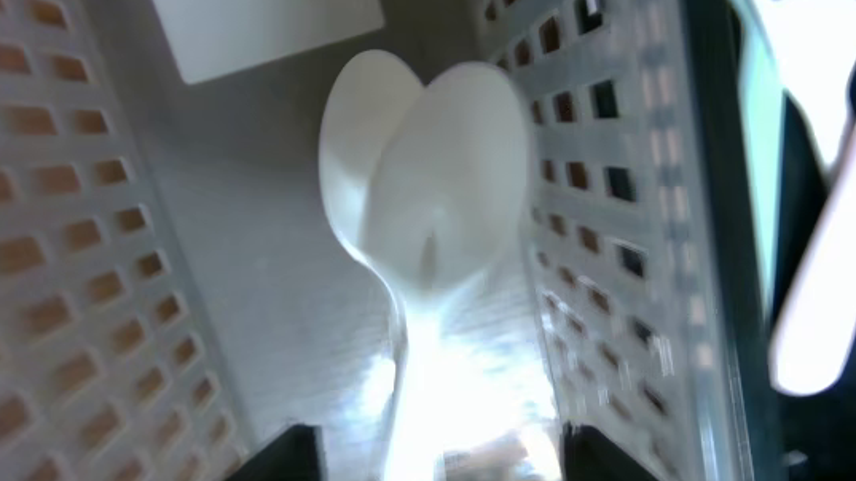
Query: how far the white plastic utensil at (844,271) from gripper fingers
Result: About 15.1 cm.
